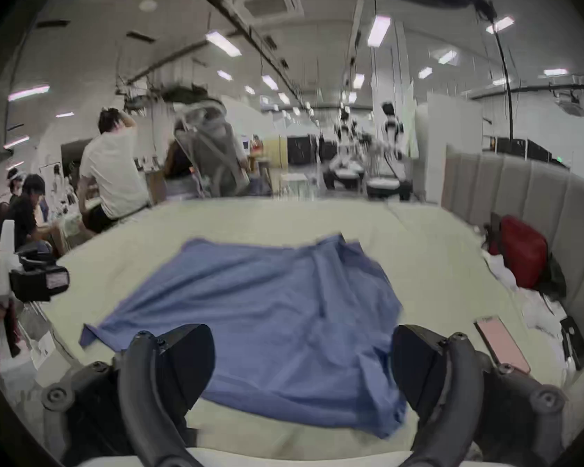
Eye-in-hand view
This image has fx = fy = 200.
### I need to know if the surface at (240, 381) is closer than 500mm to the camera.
Yes.

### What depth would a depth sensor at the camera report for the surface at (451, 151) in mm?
793mm.

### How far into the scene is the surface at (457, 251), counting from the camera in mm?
501mm.

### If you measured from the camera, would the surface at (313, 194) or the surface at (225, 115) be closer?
The surface at (225, 115).

